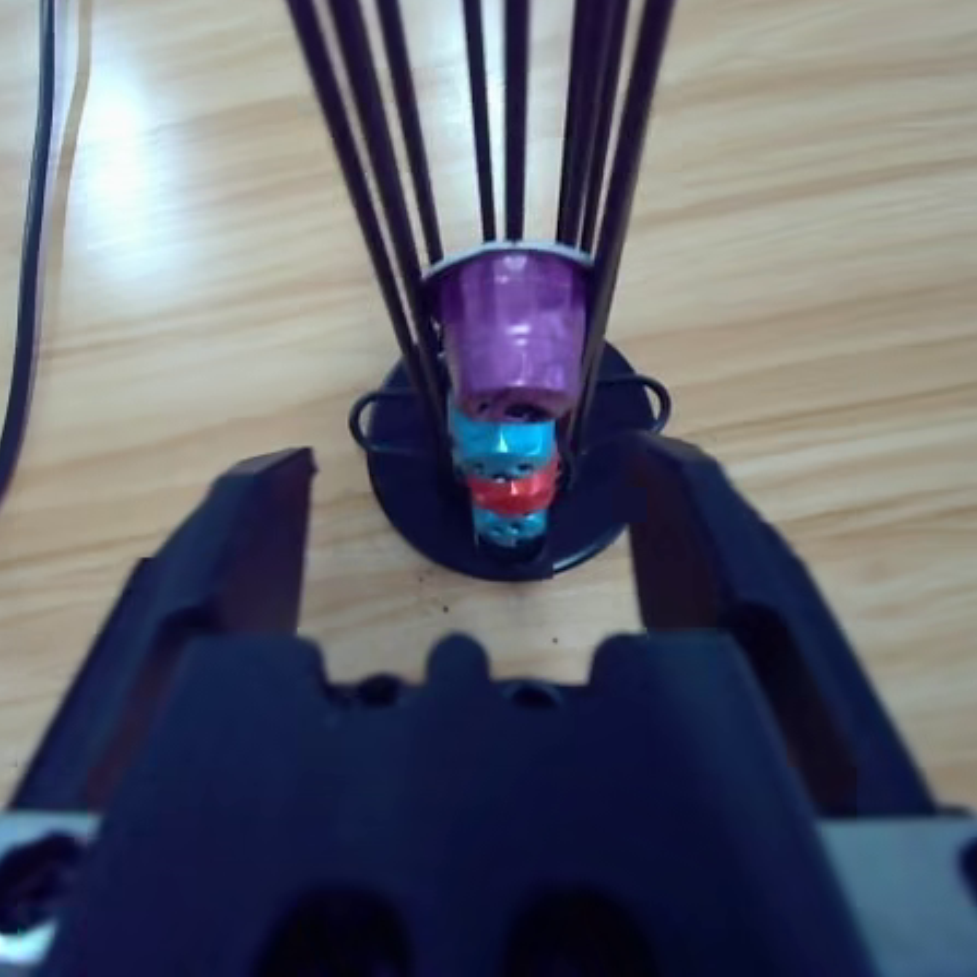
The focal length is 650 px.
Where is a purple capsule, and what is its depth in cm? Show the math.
Location: (512, 304)
Opposite edges: (444, 336), (584, 336)
Size in the image = 584 - 444 = 140 px
Real size ≈ 2.6 cm
Depth = focal length × real size / size in the image = 650 × 2.6 / 140 = 12.1 cm
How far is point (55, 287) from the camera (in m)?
0.296
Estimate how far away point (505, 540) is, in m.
0.210
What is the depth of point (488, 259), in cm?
11.4
